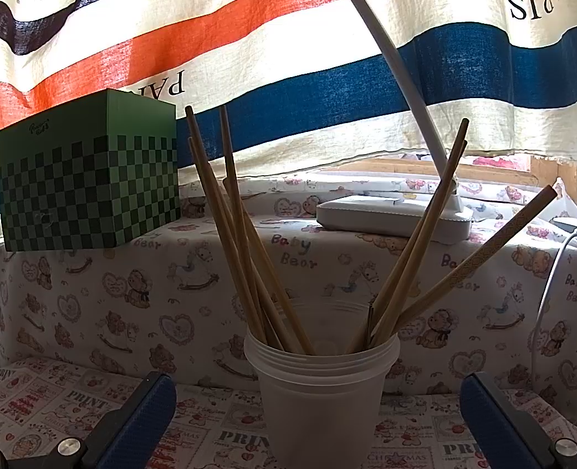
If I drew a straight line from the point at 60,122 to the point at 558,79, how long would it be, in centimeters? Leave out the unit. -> 43.7
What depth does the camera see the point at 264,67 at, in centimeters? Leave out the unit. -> 34.1
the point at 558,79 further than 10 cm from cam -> yes
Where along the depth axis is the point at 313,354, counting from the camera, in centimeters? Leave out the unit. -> 22.0
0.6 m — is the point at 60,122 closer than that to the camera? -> yes
